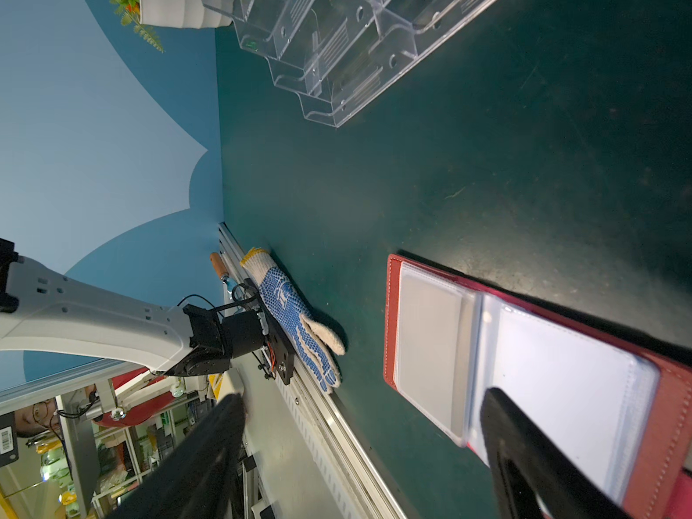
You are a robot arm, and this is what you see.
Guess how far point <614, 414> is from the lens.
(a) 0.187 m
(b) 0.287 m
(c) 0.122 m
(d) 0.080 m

(c) 0.122 m

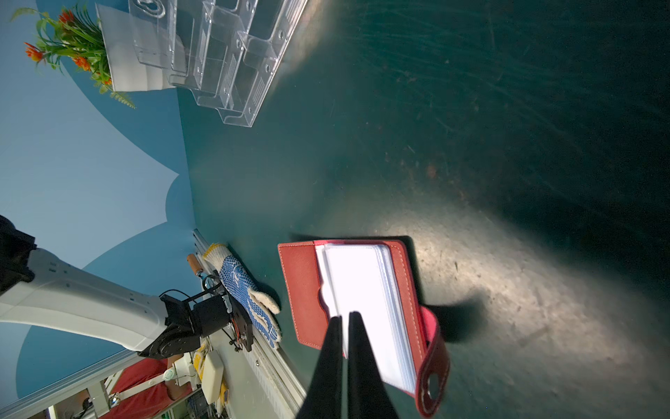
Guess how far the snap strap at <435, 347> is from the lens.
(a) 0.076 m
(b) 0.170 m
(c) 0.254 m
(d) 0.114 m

(d) 0.114 m

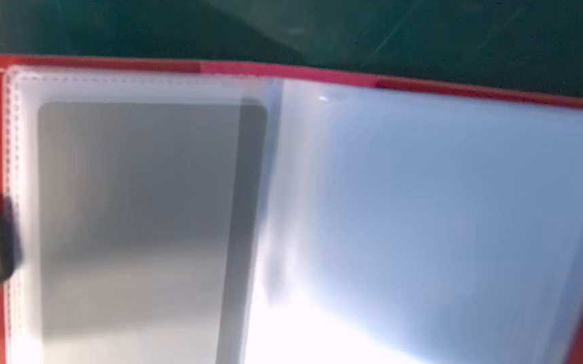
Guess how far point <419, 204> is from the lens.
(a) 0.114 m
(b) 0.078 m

(a) 0.114 m

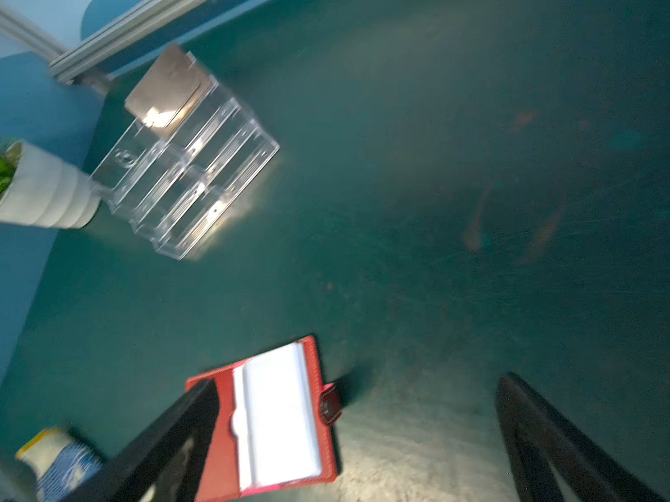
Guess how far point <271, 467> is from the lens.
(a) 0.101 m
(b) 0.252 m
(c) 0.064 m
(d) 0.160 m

(b) 0.252 m

